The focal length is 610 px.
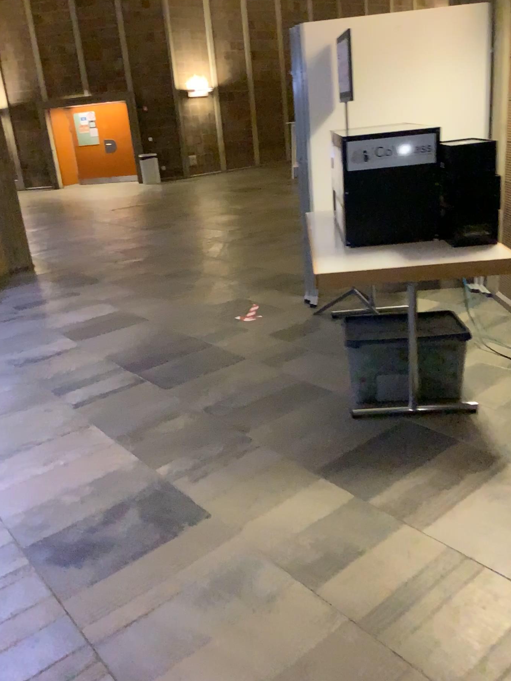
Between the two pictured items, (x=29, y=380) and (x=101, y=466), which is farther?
(x=29, y=380)

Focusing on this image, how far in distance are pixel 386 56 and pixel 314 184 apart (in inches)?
37.9

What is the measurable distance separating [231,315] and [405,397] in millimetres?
1860

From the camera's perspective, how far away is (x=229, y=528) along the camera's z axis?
218cm

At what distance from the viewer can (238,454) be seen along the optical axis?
8.73ft

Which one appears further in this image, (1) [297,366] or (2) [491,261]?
(1) [297,366]

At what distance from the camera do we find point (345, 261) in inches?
107

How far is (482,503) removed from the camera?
2.19 m

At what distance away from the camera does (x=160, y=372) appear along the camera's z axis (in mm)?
3586

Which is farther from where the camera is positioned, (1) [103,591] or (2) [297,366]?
(2) [297,366]

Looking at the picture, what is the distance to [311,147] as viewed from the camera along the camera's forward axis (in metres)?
4.27

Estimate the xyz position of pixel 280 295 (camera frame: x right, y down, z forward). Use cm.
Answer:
(20, -36, 482)

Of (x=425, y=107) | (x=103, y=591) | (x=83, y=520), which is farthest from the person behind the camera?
(x=425, y=107)

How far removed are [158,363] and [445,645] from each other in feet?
8.01

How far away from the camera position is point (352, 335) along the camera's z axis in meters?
3.04

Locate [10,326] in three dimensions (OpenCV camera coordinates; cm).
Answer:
(-189, -11, 467)

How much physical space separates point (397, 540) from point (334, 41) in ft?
11.0

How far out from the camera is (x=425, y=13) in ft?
13.0

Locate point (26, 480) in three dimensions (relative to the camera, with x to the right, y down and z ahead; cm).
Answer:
(-98, 60, 261)

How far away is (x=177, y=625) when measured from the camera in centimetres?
179

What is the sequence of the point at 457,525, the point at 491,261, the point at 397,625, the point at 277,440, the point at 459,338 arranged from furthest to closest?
the point at 459,338 > the point at 277,440 > the point at 491,261 > the point at 457,525 > the point at 397,625

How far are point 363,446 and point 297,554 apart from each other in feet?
2.39

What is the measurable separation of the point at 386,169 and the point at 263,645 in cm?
208
